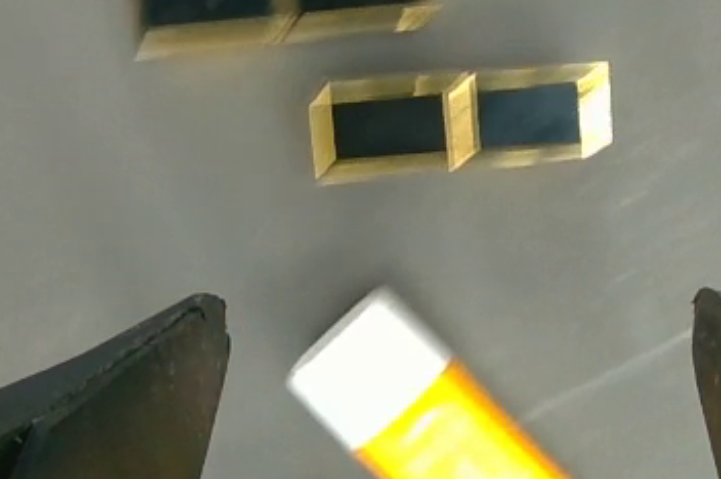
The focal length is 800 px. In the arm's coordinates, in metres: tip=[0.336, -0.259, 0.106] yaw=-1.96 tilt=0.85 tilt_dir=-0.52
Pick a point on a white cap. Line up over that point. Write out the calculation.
White cap: pixel (379, 359)
Going straight down, the gripper lands at: (417, 266)
Offset right in the image ≈ -0.012 m
Offset up in the image ≈ -0.023 m
Image right, in the arm's axes = (cos(yaw), sin(yaw)) = (cos(-1.96), sin(-1.96)) = (-0.379, -0.925)
Image up, in the arm's axes = (-sin(yaw), cos(yaw)) = (0.925, -0.379)
Move = offset right * image right + offset up * image up = -0.012 * (-0.379, -0.925) + (-0.023) * (0.925, -0.379) = (-0.017, 0.020) m
Goal = tip + move = (0.336, -0.259) + (-0.017, 0.020) = (0.319, -0.239) m
Distance to move = sqrt((-0.017)^2 + 0.020^2) = 0.026 m
Lined up before the move (within 0.02 m)? 0.026 >= 0.02, so no
